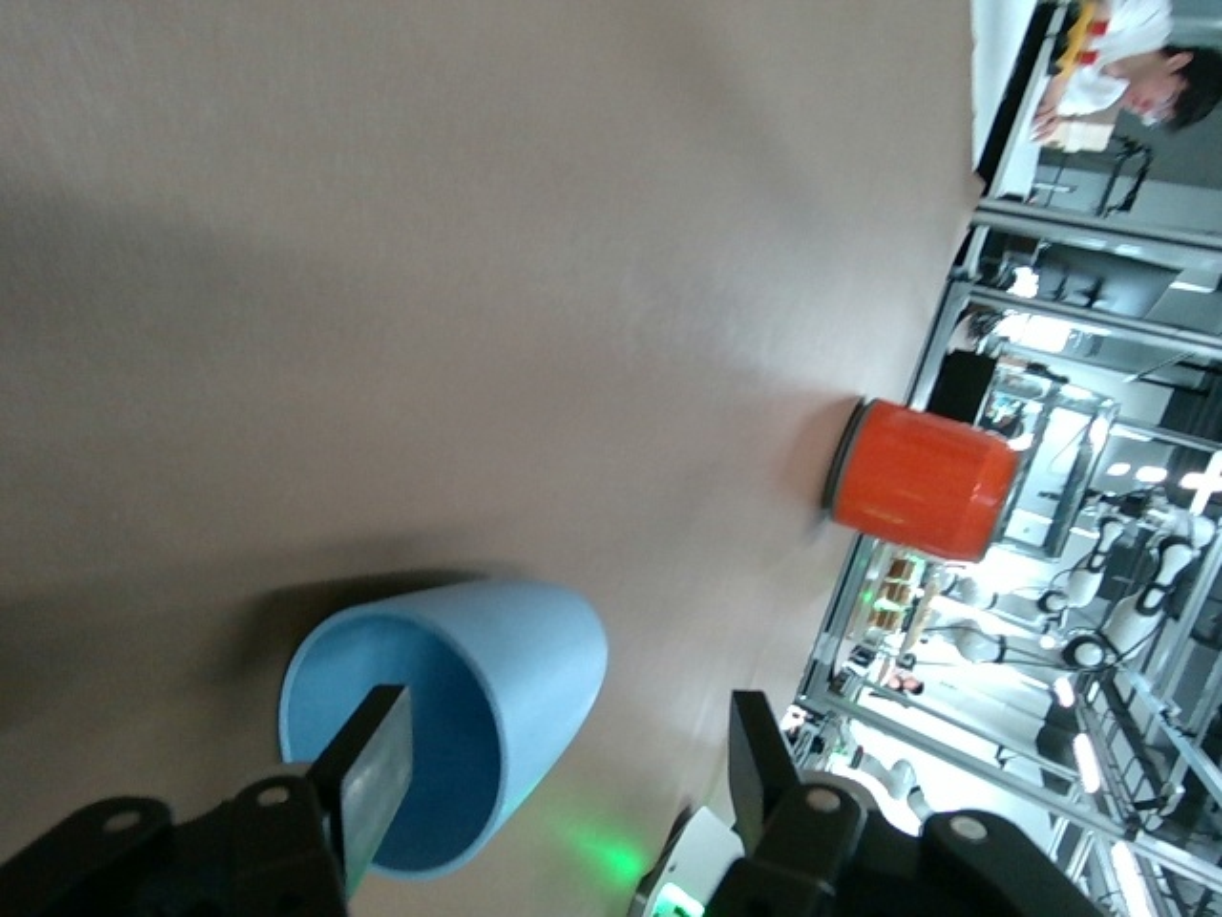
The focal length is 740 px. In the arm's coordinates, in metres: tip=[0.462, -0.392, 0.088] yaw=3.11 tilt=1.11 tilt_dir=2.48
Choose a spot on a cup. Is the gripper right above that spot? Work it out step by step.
Cup: at (501, 669)
Where the gripper would land: (280, 584)
Gap right in the image ≈ 0.023 m
Gap up in the image ≈ -0.026 m
Image right, in the arm's axes = (cos(yaw), sin(yaw)) = (cos(3.11), sin(3.11)) = (-1.000, 0.032)
Image up, in the arm's axes = (-sin(yaw), cos(yaw)) = (-0.032, -1.000)
Move = gap right × image right + gap up × image up = 0.023 × (-1.000, 0.032) + (-0.026) × (-0.032, -1.000) = (-0.022, 0.027) m
New position = tip + move = (0.462, -0.392) + (-0.022, 0.027) = (0.440, -0.365) m
Distance to move = √((-0.022)² + 0.027²) = 0.035 m
Lined up (within 0.02 m)? 0.035 ≥ 0.02, so no
